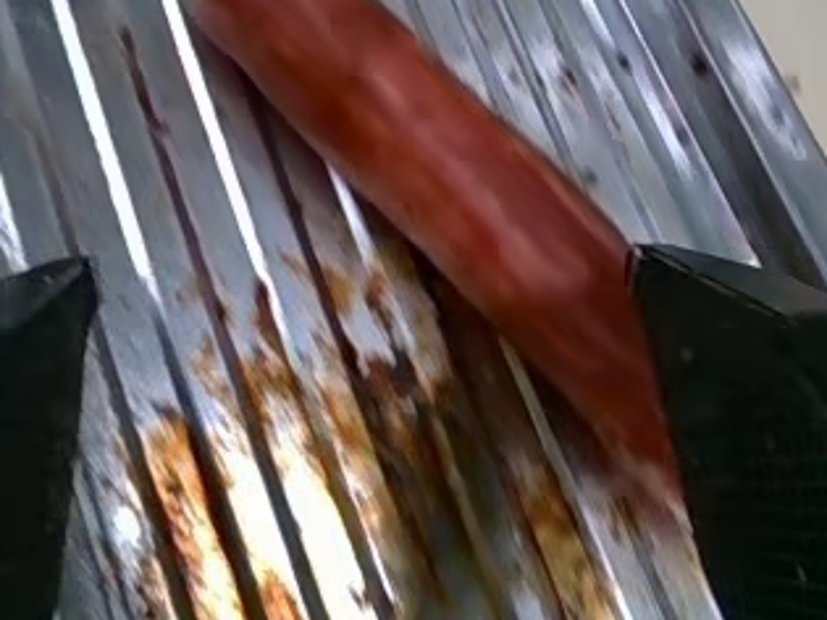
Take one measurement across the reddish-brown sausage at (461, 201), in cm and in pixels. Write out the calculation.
Real size ≈ 1.8 cm
Edge pixels: (415, 246), (524, 140)
Apparent size = √((524 - 415)² + (246 - 140)²) = 152 px
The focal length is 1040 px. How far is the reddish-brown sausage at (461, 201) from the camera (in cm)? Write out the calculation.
Depth = focal length · real size / apparent size = 1040 · 1.8 / 152 = 12.3 cm
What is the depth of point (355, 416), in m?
0.12
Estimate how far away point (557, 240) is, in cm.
12.0
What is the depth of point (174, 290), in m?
0.12
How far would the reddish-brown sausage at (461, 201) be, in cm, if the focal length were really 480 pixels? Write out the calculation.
Depth = focal length · real size / apparent size = 480 · 1.8 / 152 = 5.7 cm
